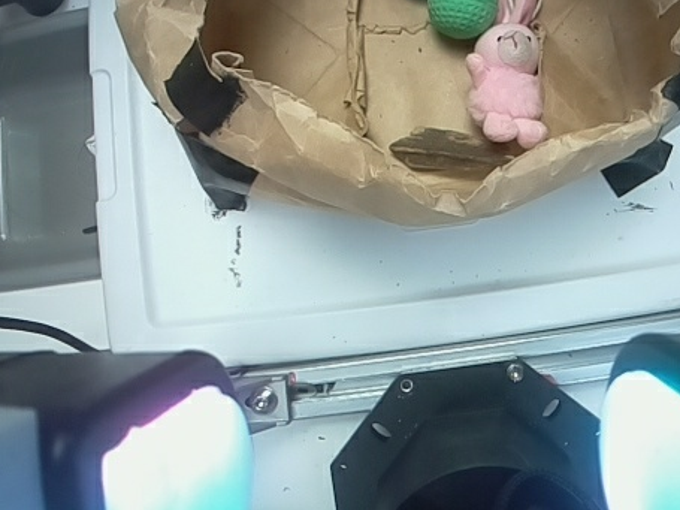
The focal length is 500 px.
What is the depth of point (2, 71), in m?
0.345
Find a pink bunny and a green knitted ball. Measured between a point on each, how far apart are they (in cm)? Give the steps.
Pink bunny: at (505, 80), depth ~ 26.8 cm
Green knitted ball: at (464, 0), depth ~ 26.5 cm
Offset across the image ~ 4.8 cm
Depth offset = 26.8 - 26.5 = 0.3 cm
Total distance = sqrt(offset across the image**2 + depth offset**2) = sqrt(4.8**2 + 0.3**2) = 4.8 cm
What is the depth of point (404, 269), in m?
0.289
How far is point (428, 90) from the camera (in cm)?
30.0
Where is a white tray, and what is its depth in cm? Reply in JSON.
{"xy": [446, 268], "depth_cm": 28.8}
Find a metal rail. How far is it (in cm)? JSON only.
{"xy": [580, 352], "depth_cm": 28.0}
